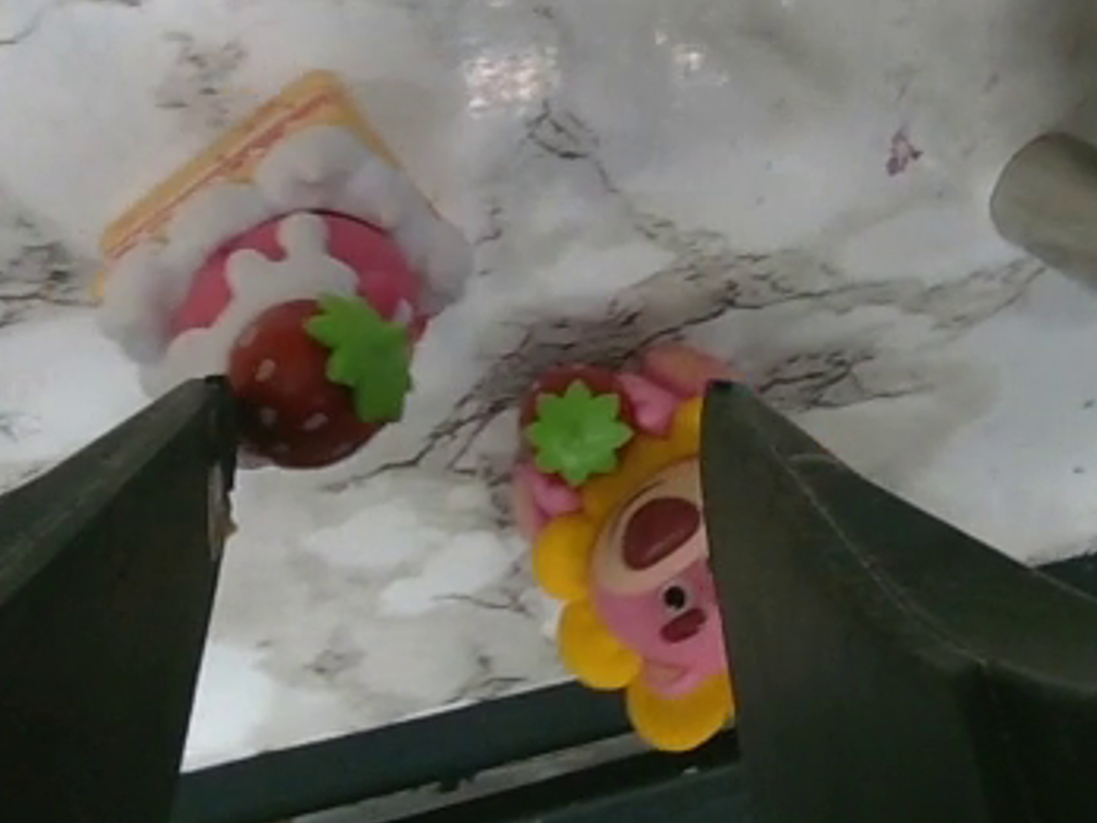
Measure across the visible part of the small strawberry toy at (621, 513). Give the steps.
True size ≈ 5.5 cm
Edges: (620, 374), (623, 692)
Size in the image = √((623 − 620)² + (692 − 374)²) = 318 px
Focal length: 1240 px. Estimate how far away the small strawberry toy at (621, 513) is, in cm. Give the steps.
Depth = focal length × true size ÷ size in the image = 1240 × 5.5 ÷ 318 = 21.4 cm
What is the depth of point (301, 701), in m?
0.253
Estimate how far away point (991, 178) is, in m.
0.244
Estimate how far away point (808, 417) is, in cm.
25.6
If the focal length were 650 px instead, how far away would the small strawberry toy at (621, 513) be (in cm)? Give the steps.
Depth = focal length × true size ÷ size in the image = 650 × 5.5 ÷ 318 = 11.2 cm
